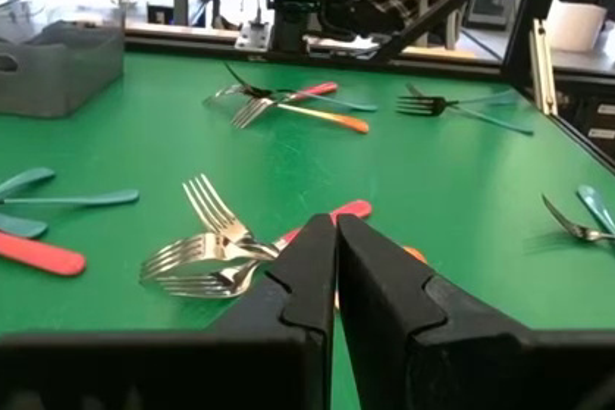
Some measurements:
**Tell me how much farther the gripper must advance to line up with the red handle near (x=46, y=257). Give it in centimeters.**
17.0 cm

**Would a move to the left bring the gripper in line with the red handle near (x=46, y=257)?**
yep

